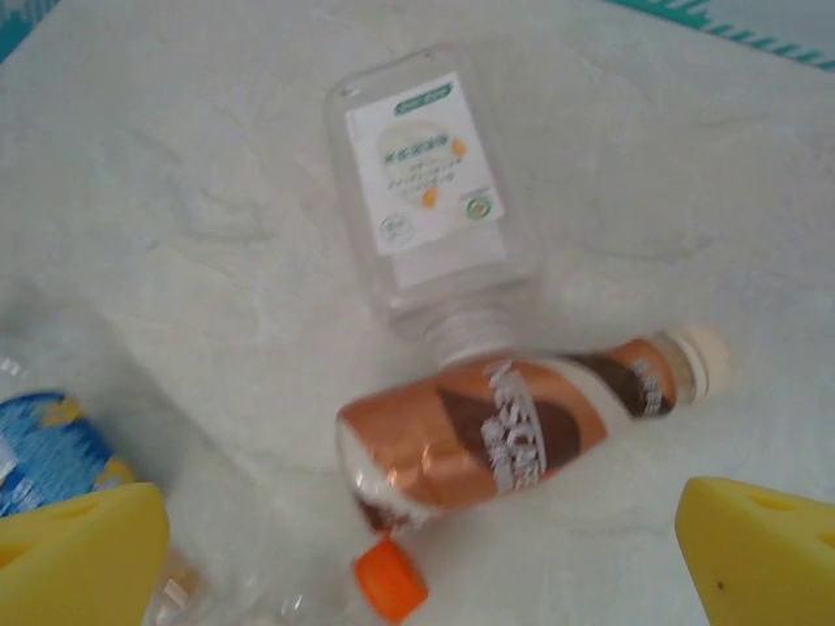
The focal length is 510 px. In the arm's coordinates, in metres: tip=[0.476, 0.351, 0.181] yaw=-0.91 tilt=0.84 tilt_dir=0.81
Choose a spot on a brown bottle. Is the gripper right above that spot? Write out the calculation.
Brown bottle: pixel (509, 436)
Spot straight below the gripper: (470, 509)
Offset right in the picture ≈ 0.017 m
Offset up in the picture ≈ 0.026 m
Picture right, in the arm's axes = (cos(yaw), sin(yaw)) = (cos(-0.91), sin(-0.91)) = (0.614, -0.790)
Picture up, in the arm's axes = (-sin(yaw), cos(yaw)) = (0.790, 0.614)
Move = offset right · picture right + offset up · picture up = 0.017 · (0.614, -0.790) + 0.026 · (0.790, 0.614) = (0.031, 0.003) m
New position = tip + move = (0.476, 0.351) + (0.031, 0.003) = (0.507, 0.354) m
Length of the move = √(0.031² + 0.003²) = 0.031 m
Lined up (within 0.02 m)? 0.031 ≥ 0.02, so no
